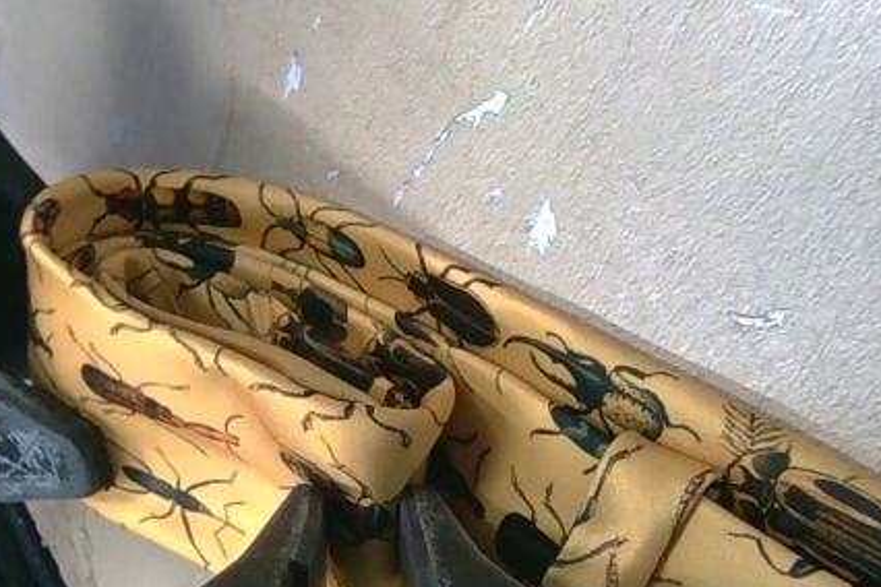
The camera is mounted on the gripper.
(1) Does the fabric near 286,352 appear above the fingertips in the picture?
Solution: yes
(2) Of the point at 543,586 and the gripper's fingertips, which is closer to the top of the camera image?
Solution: the gripper's fingertips
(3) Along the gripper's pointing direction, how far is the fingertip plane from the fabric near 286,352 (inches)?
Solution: 0.5
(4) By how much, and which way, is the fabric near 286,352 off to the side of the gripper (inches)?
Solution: left: 0.5
